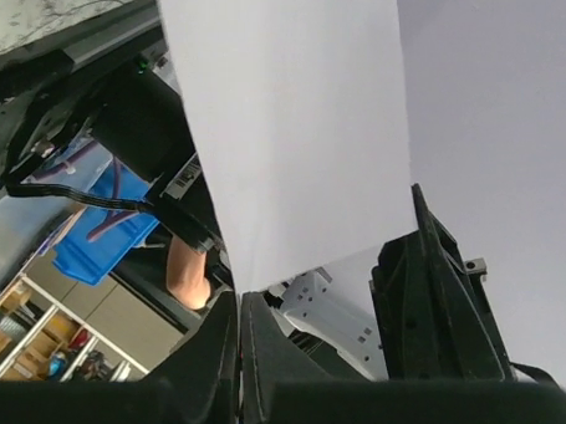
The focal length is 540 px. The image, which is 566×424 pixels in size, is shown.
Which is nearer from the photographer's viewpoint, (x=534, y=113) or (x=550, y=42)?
(x=550, y=42)

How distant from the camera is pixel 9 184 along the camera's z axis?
0.988 ft

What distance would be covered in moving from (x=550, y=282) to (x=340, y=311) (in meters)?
0.334

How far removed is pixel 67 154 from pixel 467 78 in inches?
17.75

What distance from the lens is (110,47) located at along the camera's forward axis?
0.323 meters

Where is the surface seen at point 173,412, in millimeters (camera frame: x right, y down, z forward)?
(-8, 15, 39)

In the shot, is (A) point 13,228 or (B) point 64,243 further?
(B) point 64,243

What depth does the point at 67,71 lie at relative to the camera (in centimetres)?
28.3

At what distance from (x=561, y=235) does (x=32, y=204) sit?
0.618 metres

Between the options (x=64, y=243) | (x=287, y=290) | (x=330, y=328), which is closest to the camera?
(x=330, y=328)

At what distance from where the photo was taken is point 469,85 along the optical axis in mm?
627

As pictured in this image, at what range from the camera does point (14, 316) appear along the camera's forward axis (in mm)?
3753

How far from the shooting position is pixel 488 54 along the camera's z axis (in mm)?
606

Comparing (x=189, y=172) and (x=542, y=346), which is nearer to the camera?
(x=189, y=172)

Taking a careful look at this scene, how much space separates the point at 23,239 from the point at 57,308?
370.1cm

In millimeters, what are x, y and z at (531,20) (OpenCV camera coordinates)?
(260, -201, 581)

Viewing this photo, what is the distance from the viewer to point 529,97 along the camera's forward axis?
619mm

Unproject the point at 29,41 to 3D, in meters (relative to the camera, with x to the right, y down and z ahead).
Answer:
(-0.104, -0.070, 0.215)

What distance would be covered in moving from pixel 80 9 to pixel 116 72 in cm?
9.7

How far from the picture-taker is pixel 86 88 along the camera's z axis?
0.306 m

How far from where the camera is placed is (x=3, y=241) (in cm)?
47.3

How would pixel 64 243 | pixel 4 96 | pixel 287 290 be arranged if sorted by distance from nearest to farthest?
pixel 4 96
pixel 287 290
pixel 64 243

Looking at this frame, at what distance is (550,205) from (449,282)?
1.385 ft
